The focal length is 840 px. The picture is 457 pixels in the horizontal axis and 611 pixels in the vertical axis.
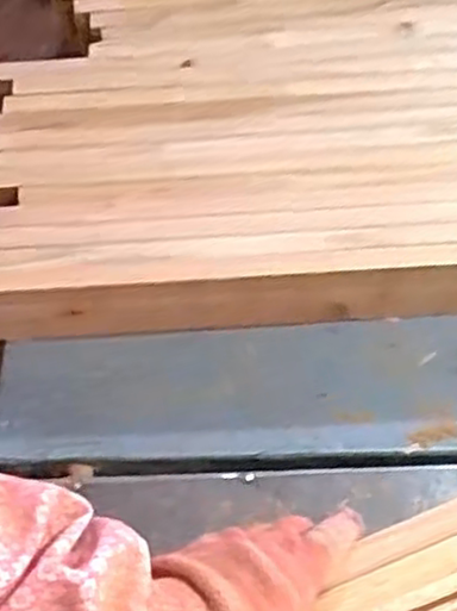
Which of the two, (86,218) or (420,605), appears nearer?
(420,605)

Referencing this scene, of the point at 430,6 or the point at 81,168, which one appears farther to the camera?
the point at 430,6

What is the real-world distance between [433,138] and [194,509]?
0.332m

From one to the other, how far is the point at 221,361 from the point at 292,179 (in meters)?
0.144

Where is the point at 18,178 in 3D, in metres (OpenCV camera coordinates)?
(-0.156, -0.092, 0.650)

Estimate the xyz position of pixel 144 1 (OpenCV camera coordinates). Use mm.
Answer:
(-70, -252, 758)

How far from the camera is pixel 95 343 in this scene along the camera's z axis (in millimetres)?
633

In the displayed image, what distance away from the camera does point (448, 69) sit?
2.310ft

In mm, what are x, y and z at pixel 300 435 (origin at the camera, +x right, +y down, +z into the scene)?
(51, 92, 585)

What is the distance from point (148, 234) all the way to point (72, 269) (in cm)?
6.1

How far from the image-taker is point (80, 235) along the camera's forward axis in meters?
0.620

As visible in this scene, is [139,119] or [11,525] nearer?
[11,525]

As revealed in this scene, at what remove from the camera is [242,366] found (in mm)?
619

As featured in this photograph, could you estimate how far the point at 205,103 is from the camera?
691 millimetres

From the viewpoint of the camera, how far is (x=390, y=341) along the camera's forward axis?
0.616 m

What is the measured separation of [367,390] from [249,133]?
0.220m

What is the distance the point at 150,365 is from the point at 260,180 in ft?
0.517

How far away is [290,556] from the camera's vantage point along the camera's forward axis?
0.442 meters

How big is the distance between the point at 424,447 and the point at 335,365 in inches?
3.42

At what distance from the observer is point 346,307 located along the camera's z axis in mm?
619

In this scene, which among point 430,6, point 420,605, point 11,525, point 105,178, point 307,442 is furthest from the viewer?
point 430,6

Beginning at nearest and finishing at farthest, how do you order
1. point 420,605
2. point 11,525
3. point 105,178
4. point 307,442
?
point 11,525
point 420,605
point 307,442
point 105,178

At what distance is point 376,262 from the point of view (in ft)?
1.947
